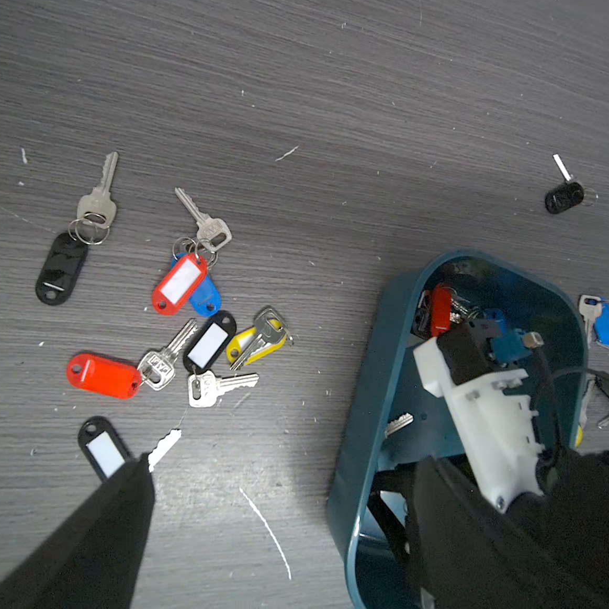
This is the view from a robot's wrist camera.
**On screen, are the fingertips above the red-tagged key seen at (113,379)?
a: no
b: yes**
a: no

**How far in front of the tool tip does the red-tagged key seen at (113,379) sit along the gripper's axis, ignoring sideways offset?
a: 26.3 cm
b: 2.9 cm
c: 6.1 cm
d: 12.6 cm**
d: 12.6 cm

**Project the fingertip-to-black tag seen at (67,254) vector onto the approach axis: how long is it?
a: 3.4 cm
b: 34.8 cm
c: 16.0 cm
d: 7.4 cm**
c: 16.0 cm

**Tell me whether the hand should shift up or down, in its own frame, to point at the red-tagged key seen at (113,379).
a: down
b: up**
a: down

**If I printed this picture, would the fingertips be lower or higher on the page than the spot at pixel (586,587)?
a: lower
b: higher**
b: higher

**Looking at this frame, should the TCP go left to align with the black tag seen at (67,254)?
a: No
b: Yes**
b: Yes

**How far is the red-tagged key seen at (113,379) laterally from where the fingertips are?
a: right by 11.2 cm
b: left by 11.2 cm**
b: left by 11.2 cm

